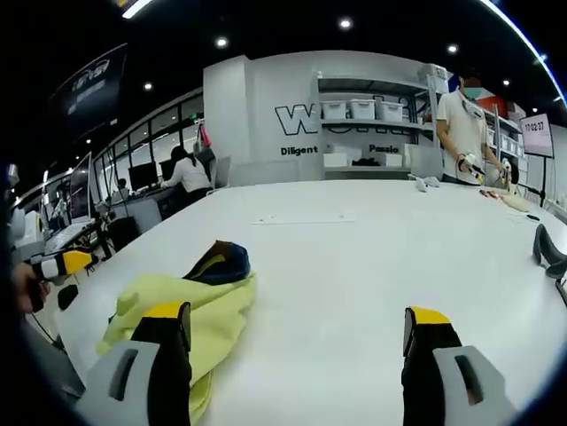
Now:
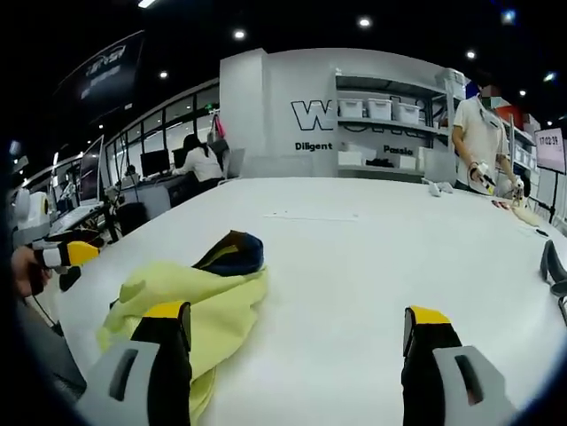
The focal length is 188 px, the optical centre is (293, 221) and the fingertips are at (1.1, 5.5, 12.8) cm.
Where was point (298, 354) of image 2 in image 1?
[287, 356]
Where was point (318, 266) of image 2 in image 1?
[304, 270]
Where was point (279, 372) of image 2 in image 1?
[270, 374]
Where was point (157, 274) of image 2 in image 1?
[150, 286]
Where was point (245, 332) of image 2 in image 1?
[235, 337]
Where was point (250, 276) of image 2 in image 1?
[238, 283]
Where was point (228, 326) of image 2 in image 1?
[219, 331]
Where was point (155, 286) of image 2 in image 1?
[148, 298]
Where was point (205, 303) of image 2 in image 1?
[196, 311]
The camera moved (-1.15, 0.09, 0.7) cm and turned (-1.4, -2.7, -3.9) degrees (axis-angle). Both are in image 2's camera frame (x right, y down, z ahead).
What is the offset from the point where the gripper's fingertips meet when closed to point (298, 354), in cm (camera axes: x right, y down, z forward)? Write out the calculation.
Same point in image 1: (287, 356)
Lens distortion: too large to triangulate
Depth ≈ 16.1 cm
Right of the camera ≈ 0.5 cm
Down from the camera ≈ 13.9 cm
Offset = (right, down, depth) - fingertips = (0.5, 13.9, 16.1) - (1.1, 5.5, 12.8) = (-0.6, 8.4, 3.3) cm
If I closed now, would that point be between the fingertips? no
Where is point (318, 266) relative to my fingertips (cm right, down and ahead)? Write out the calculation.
Same point in image 1: (304, 270)
Lens distortion: small
Without the rotation = (304, 270) rotated by (1.4, 2.7, 3.9) degrees = (310, 266)
Disparity in x = 310 - 318 = -8 px, too small to triangulate
Depth ≈ 30.6 cm
Right of the camera ≈ 4.2 cm
Down from the camera ≈ 7.5 cm
Offset = (right, down, depth) - fingertips = (4.2, 7.5, 30.6) - (1.1, 5.5, 12.8) = (3.1, 2.0, 17.8) cm
If I closed now, would that point be between the fingertips? no
